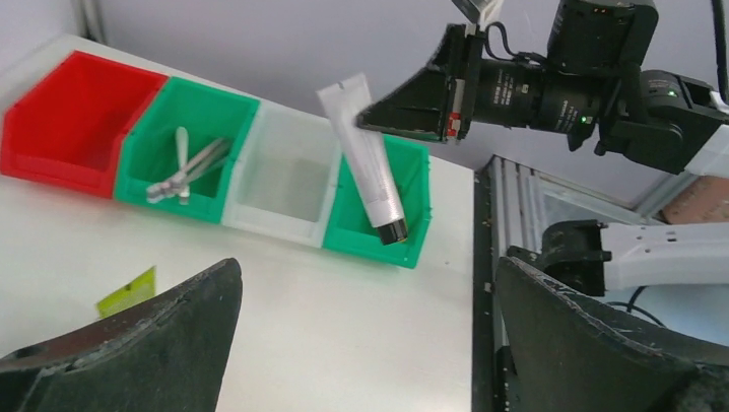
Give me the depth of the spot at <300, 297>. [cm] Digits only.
50.8
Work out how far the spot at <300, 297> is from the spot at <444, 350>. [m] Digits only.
0.182
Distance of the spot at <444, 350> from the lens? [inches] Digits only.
20.2
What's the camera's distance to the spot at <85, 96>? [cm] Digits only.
57.8
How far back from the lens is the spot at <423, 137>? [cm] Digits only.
40.1
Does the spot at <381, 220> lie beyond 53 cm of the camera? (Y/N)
N.
